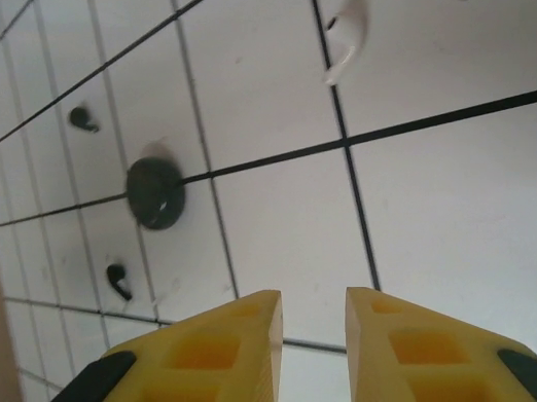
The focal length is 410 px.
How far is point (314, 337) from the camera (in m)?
0.211
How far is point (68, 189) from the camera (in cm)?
38.0
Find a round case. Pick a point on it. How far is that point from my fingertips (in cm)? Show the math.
Where the fingertips would meet: at (314, 309), depth ≈ 9.3 cm
Round case: at (156, 193), depth ≈ 25.4 cm
Forward = object depth − fingertip depth = 25.4 − 9.3 = 16.1 cm
Right of the fingertips ≈ -9.5 cm
Down from the fingertips ≈ -1.3 cm
Distance = √(forward² + right² + down²) = √(16.1² + (-9.5)² + (-1.3)²) = 18.7 cm
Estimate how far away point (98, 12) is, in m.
0.306
